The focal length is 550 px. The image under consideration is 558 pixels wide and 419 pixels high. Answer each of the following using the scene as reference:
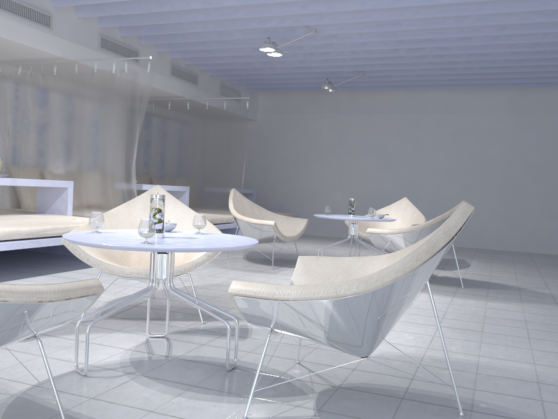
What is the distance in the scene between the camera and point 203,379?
2206 millimetres

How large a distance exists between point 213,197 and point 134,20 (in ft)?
8.40

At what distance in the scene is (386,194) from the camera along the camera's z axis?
30.4 ft

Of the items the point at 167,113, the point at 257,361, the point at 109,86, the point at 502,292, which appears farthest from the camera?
the point at 167,113

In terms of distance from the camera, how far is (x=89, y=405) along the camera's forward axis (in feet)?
6.26

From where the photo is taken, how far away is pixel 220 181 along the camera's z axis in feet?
24.8

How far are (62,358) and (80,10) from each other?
448 cm

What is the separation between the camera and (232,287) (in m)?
1.76

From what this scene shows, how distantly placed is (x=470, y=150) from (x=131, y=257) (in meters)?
6.76

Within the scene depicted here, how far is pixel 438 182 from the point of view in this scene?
895 centimetres

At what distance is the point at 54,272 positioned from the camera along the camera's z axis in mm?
4589

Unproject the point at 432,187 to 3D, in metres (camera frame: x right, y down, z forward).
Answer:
(2.50, -0.36, 8.99)

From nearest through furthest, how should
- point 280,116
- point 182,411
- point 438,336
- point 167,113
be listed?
1. point 182,411
2. point 438,336
3. point 167,113
4. point 280,116

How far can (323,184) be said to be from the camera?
9.69 meters

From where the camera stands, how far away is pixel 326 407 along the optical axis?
198 centimetres

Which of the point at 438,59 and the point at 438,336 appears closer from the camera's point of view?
the point at 438,336

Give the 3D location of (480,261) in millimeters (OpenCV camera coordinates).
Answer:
(2507, 650, 6851)

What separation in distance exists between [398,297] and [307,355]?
96 centimetres

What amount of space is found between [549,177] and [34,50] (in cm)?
719

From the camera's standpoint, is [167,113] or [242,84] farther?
[242,84]

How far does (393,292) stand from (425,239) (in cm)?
56

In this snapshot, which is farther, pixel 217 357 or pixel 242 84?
pixel 242 84

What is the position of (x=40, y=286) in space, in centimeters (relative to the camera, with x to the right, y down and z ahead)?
(-64, 21, 151)
